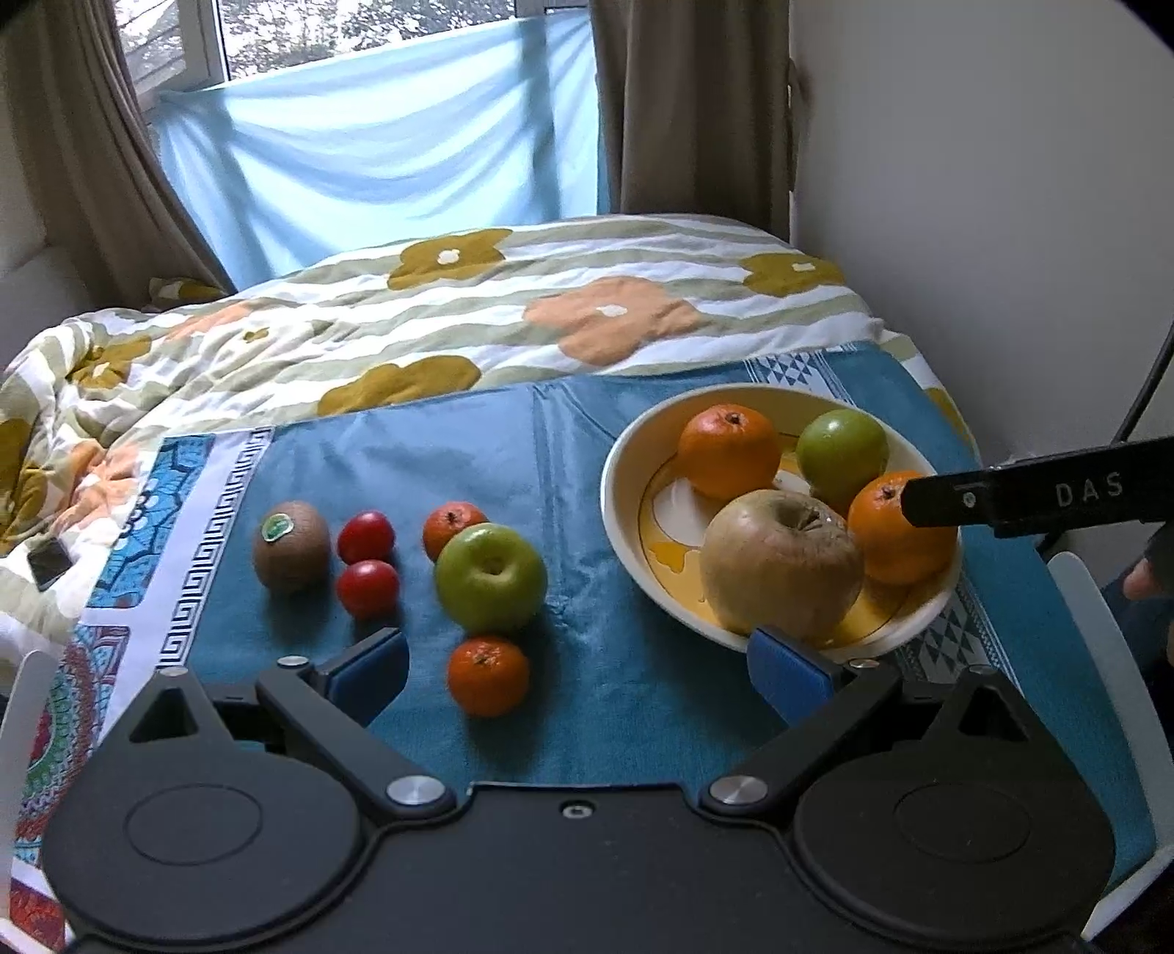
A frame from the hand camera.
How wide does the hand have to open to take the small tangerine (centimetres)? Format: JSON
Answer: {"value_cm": 3.6}
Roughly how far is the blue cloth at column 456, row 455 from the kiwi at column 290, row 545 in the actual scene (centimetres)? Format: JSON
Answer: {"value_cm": 13.1}
